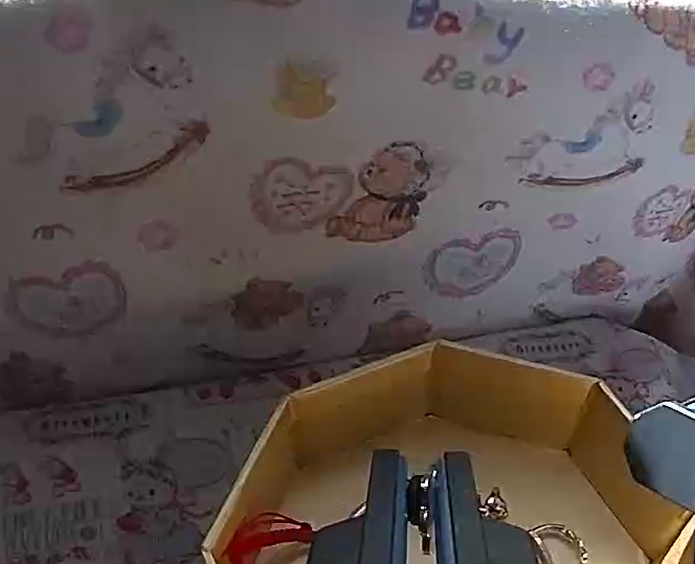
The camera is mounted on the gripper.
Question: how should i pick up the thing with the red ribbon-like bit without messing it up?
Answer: lift it gently and slowly, making sure the red part doesn't snag on anything nearby.

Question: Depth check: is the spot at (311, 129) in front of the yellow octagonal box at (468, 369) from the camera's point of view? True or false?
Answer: true

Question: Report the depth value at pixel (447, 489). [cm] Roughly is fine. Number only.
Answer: 10

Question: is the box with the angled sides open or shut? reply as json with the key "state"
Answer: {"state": "open"}

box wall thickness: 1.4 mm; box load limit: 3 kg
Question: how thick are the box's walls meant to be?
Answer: 1.4 mm

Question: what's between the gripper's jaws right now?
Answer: it has a small, shiny piece with dark and gold-coloured parts between its jaws.

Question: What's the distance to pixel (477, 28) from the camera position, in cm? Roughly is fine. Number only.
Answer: 14

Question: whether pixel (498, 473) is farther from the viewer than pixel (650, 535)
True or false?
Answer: true

